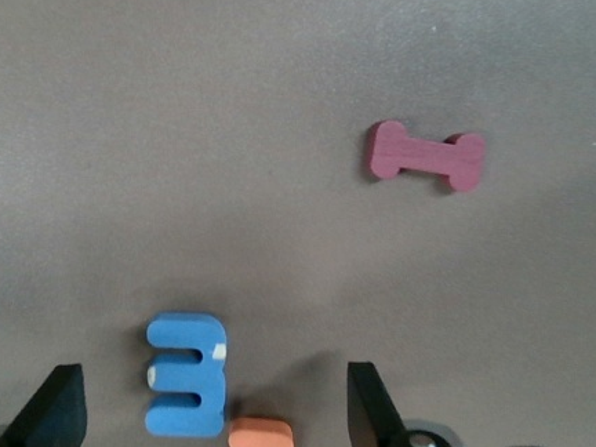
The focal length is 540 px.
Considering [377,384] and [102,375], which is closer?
[377,384]

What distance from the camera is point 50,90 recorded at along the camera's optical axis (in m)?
0.153

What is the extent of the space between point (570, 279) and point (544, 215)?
0.073 ft

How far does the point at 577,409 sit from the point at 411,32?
0.431 feet

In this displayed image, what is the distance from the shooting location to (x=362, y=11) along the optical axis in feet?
0.518

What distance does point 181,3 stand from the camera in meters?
0.152

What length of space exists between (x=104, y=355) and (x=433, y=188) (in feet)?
0.380

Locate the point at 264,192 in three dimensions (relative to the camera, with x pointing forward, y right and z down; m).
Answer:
(0.164, -0.011, -0.010)

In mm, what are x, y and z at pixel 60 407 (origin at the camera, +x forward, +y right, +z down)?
(132, -60, 46)

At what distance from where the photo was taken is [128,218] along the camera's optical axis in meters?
0.161

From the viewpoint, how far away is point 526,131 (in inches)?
6.62

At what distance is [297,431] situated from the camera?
0.177 meters

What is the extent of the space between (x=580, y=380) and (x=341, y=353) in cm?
7.7

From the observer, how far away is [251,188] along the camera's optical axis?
0.535ft

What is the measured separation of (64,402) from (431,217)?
11.7 cm

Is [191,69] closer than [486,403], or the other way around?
[191,69]

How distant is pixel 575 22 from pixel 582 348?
0.102 m

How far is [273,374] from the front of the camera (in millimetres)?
173

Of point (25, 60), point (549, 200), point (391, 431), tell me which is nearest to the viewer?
point (391, 431)

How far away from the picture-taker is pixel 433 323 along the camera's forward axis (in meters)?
0.175

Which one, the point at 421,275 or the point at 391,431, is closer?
the point at 391,431

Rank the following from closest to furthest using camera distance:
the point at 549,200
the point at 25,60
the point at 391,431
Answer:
1. the point at 391,431
2. the point at 25,60
3. the point at 549,200

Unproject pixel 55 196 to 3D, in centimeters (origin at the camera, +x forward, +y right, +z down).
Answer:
(15.8, -7.4, -0.8)
